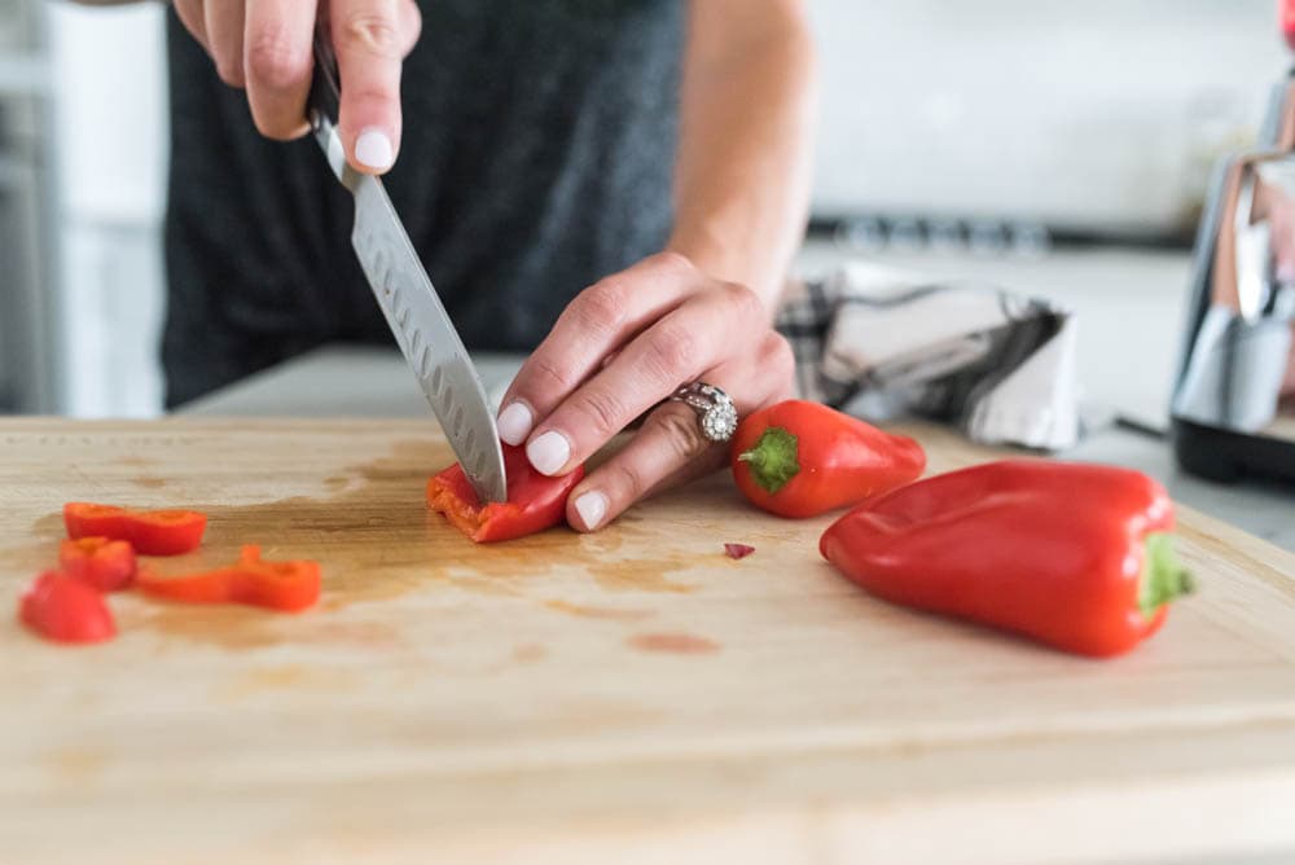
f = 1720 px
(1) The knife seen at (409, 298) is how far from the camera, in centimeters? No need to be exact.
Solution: 73
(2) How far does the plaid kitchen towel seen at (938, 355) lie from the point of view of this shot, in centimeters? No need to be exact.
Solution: 93
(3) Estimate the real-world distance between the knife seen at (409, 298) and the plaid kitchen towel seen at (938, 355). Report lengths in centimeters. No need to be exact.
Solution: 33
